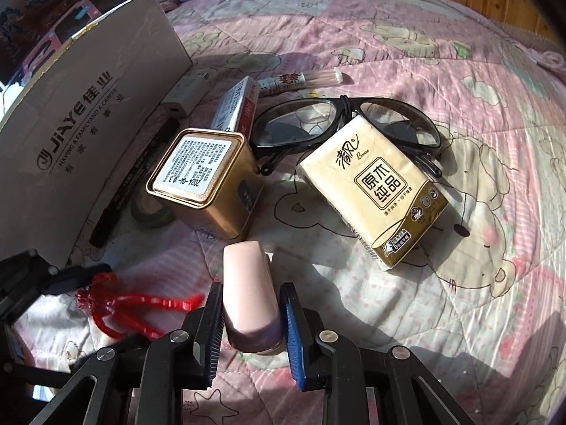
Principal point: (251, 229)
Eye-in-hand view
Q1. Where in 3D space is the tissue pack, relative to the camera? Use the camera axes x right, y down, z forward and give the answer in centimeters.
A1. 6.2, -1.4, 11.3

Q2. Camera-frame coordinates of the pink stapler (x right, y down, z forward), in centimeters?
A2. -0.1, 2.5, 10.9

